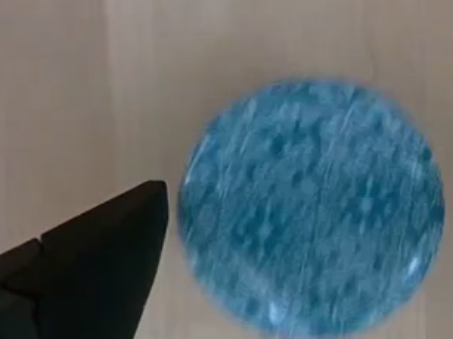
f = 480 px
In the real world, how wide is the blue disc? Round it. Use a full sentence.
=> The blue disc is roughly 6 cm across.
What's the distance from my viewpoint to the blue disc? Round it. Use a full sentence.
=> Seen from the camera, the blue disc lies at a depth of 11 cm.
